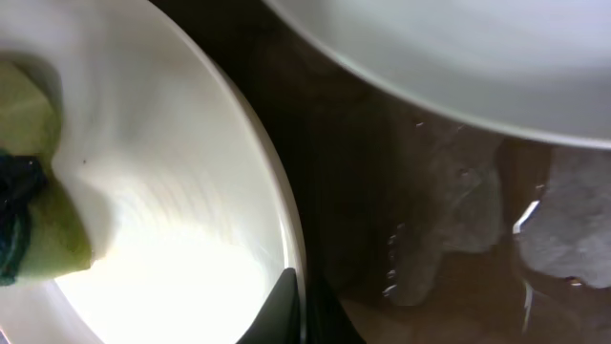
(1) Tell me how far into the scene point (119, 234) sits, measured from the camera. Roughly is fine. Tell me briefly.
Solution: I'd say 13cm.
(2) Estimate, in the real 3D scene, the distance from point (508, 269) to point (116, 90). Roughly is fine. Tell me briefly.
Solution: ~14cm
(3) Distance, point (449, 181) to point (371, 168)? Roughly is fine. Tell me briefly.
Solution: approx 2cm
(4) So how far away from us is point (421, 246) in this picture? Roughly is fine. Tell me briefly.
Solution: About 9cm from the camera.
(5) What is the depth value of point (362, 19)? Roughly is fine. Tell me briefly.
Solution: I'd estimate 7cm.
(6) Give me the depth of point (449, 181). Roughly is fine. Tell me briefly.
Solution: It's about 8cm away.
(7) Are the camera and point (371, 168) separated by more than 4cm?
Solution: yes
